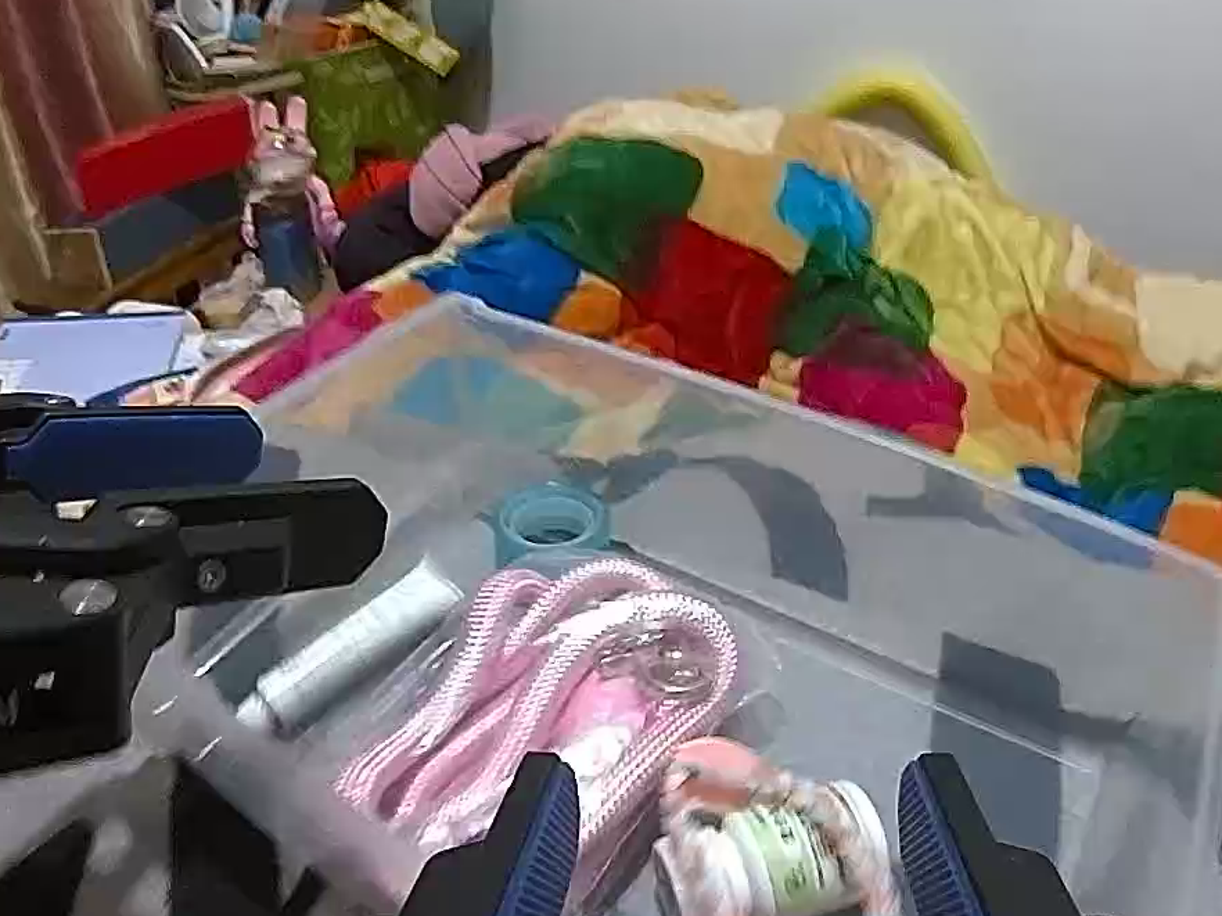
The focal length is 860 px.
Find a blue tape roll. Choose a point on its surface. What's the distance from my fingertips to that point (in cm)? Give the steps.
Where the fingertips would meet: pixel (735, 805), depth: about 12.9 cm
Blue tape roll: pixel (552, 514), depth: about 27.7 cm
Forward = object depth - fingertip depth = 27.7 - 12.9 = 14.8 cm
Right of the fingertips: about -5.9 cm
Down from the fingertips: about -5.4 cm
Total distance = sqrt(forward^2 + right^2 + down^2) = sqrt(14.8^2 + (-5.9)^2 + (-5.4)^2) = 16.8 cm
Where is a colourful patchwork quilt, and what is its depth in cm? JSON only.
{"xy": [820, 263], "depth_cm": 69.4}
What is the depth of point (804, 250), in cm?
68.7
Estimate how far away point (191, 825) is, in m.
0.195
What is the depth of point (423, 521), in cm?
28.4
